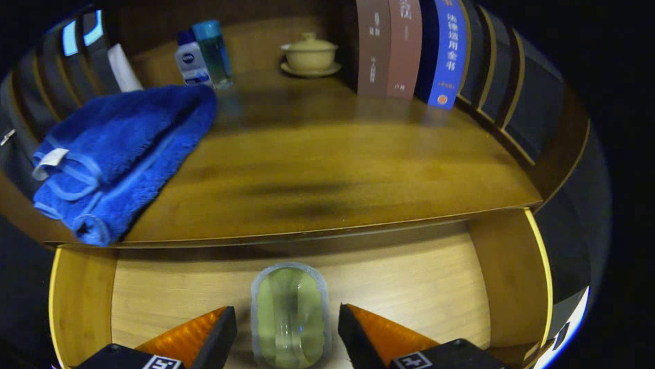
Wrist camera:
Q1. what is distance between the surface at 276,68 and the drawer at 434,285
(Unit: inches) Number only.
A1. 16.2

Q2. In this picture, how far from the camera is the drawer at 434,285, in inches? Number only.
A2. 7.7

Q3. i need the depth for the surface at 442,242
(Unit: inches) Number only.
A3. 9.2

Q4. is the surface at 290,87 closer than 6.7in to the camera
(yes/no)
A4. No

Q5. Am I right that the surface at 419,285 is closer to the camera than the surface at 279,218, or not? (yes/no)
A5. No

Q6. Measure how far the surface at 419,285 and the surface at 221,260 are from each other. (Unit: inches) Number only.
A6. 8.2

